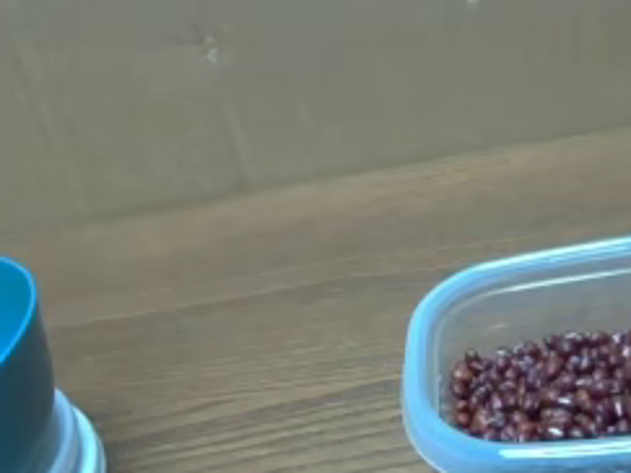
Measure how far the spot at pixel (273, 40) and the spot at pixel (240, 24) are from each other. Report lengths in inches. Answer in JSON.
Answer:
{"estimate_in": 1.0}
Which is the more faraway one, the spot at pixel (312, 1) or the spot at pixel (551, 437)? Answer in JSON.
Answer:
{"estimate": "spot at pixel (312, 1)"}
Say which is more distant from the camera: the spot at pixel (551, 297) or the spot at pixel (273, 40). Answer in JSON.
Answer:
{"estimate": "spot at pixel (273, 40)"}
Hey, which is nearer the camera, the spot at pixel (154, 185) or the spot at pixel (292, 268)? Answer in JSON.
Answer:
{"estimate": "spot at pixel (292, 268)"}
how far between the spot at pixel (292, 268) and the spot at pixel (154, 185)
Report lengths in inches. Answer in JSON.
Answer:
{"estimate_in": 7.3}
